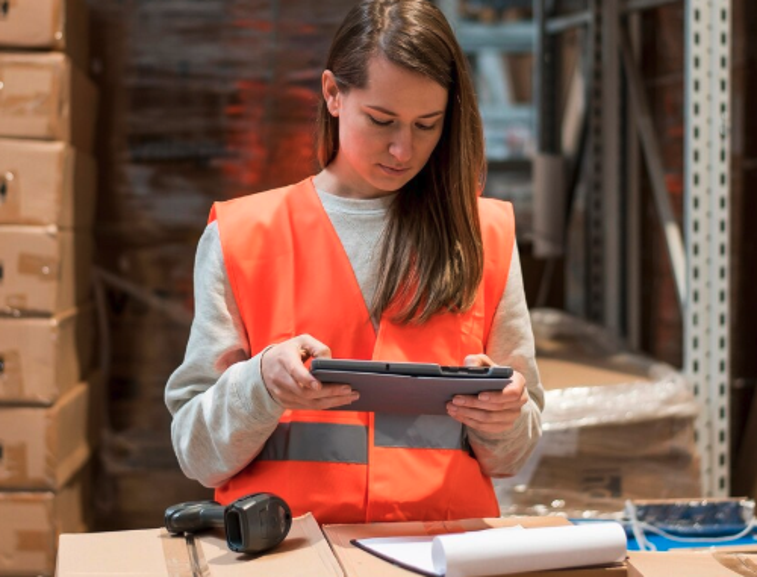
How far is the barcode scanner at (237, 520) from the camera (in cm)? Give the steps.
Endpoints: (168, 531), (292, 516)
Physical size ≈ 15.9 cm
Size in the image = √((292 − 168)² + (531 − 516)²) = 125 px
Focal length ≈ 1090 px
Depth = focal length × physical size / size in the image = 1090 × 15.9 / 125 = 138.6 cm
